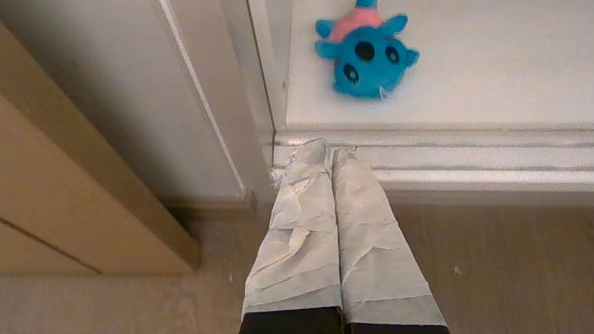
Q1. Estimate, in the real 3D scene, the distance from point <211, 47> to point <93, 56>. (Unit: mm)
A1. 106 mm

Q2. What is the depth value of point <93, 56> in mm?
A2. 406 mm

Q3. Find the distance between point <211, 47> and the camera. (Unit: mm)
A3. 411 mm

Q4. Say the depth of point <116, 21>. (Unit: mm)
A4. 370 mm

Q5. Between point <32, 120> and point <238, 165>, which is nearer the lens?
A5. point <32, 120>

